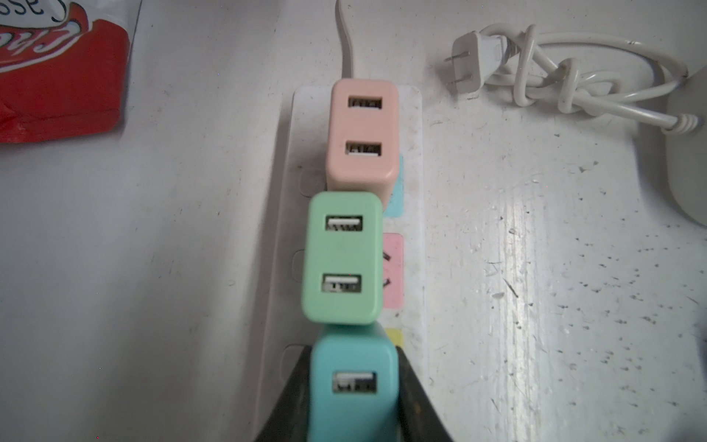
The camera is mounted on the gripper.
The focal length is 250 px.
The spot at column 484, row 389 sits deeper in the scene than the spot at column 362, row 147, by 5 cm.
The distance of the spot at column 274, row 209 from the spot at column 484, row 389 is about 16 cm.
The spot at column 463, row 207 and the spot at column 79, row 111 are 27 cm apart.
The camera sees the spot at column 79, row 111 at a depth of 17 cm.
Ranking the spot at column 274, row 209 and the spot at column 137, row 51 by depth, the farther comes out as the spot at column 137, row 51.
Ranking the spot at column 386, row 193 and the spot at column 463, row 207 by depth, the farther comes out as the spot at column 463, row 207.
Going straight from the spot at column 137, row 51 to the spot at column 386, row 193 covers 26 cm.
